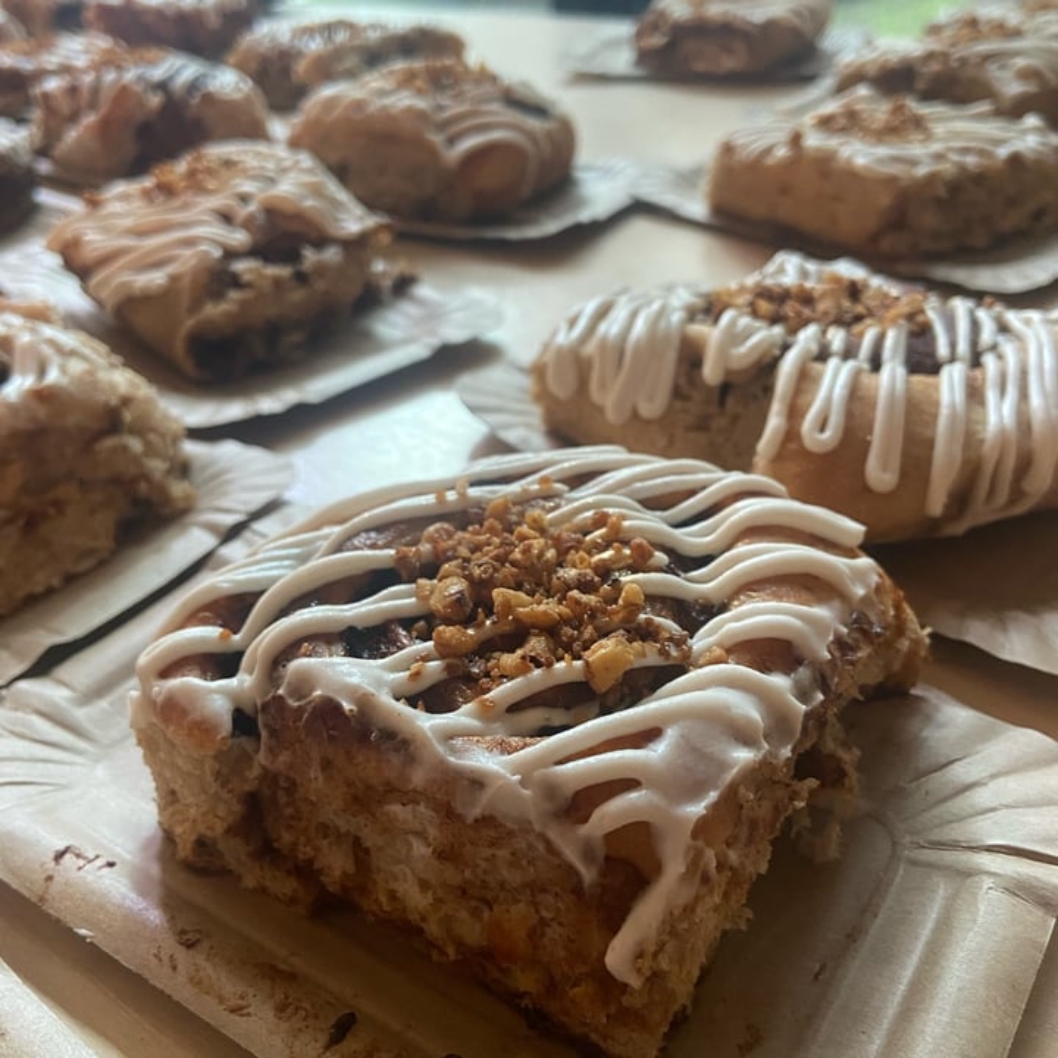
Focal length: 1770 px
Does the cinnamon roll pastry at <225, 254> measure wider than 0.3 m across? Write 1 for yes and 0 for no.
0

Which of the cinnamon roll pastry at <225, 254> and the crinkled wax paper liner at <623, 58> is the camera farther from?
the crinkled wax paper liner

